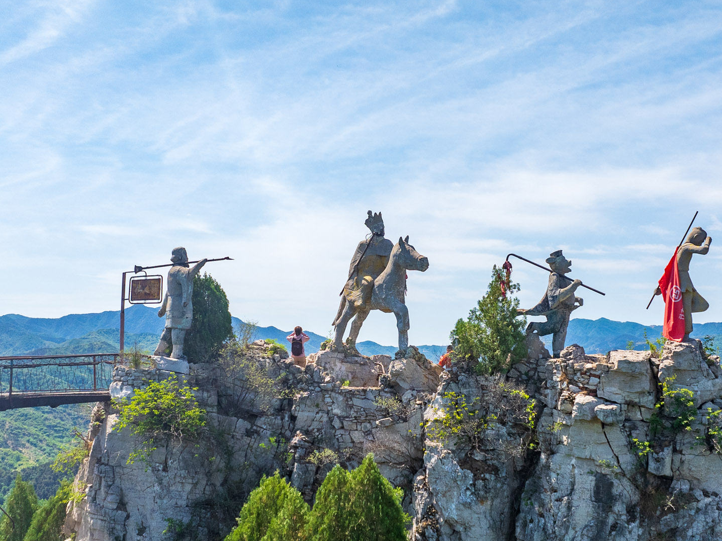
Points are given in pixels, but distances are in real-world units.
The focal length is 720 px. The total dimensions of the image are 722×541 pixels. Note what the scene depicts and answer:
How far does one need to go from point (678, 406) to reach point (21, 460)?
2780 inches

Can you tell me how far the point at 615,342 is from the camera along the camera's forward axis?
66.0 feet

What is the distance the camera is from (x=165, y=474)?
20.3 metres

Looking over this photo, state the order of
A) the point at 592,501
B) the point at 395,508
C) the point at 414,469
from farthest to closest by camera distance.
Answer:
the point at 414,469
the point at 592,501
the point at 395,508

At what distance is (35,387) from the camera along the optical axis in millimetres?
28077

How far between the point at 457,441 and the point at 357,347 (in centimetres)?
744

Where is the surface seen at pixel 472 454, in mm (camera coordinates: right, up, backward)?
(2995, -4980, -18671)

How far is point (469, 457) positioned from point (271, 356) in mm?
7160

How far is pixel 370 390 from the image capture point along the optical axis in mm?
21380

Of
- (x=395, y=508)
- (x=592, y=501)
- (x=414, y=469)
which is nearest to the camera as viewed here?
(x=395, y=508)

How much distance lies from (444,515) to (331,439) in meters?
4.38

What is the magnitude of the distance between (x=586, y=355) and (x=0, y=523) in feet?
90.3

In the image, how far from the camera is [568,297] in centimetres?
1964

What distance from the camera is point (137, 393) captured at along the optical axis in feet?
66.8

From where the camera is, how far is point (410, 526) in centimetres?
1893

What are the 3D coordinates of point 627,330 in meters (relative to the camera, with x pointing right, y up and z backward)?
(23.82, -5.53, -62.86)

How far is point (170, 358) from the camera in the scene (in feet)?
70.1

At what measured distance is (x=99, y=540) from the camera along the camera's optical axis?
19.9 m

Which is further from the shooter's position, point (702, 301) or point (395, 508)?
point (702, 301)

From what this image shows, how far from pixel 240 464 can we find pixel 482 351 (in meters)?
8.22

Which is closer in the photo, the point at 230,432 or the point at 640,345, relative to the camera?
the point at 640,345

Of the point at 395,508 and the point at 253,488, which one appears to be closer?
the point at 395,508

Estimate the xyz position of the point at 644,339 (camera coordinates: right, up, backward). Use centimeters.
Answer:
(738, -183, -1824)
